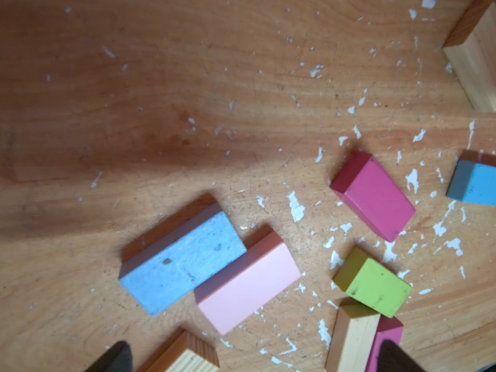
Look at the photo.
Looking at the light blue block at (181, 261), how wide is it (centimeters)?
It's about 3.0 cm across.
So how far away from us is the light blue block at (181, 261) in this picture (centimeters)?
It's about 13.3 cm away.
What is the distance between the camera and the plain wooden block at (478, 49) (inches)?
About 6.3 in from the camera.
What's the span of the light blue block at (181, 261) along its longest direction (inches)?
Roughly 2.3 in.
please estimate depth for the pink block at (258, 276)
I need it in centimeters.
It's 15.2 cm away.
